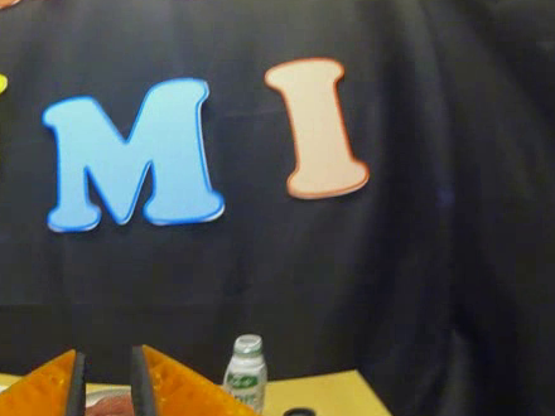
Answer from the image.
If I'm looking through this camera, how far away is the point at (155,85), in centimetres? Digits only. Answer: 79.0
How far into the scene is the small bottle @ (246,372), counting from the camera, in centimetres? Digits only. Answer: 50.8
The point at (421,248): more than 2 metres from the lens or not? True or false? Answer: False.
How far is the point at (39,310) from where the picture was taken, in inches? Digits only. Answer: 28.2
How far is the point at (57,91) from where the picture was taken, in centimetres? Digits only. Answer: 75.1
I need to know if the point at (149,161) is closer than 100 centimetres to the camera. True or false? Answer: True.
